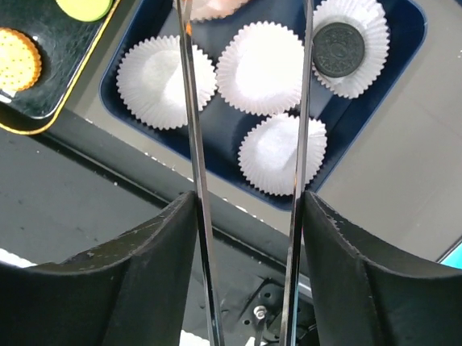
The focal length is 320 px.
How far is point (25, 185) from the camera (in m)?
0.290
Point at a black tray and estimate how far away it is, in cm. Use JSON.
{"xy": [65, 39], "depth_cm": 26.1}
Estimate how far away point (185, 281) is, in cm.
11.7
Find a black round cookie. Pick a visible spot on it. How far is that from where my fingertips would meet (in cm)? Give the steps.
Where the fingertips would meet: at (250, 198), depth: about 14.9 cm
Black round cookie: at (339, 45), depth: about 26.6 cm
Ahead = object depth - fingertip depth = 26.6 - 14.9 = 11.7 cm
Right of the fingertips: about 7.3 cm
Down from the fingertips: about -11.3 cm
Distance = sqrt(ahead^2 + right^2 + down^2) = sqrt(11.7^2 + 7.3^2 + (-11.3)^2) = 17.8 cm
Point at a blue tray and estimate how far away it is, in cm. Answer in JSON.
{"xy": [278, 3], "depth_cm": 26.6}
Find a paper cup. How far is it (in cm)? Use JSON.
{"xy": [149, 79], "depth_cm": 27.6}
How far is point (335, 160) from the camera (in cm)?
25.9
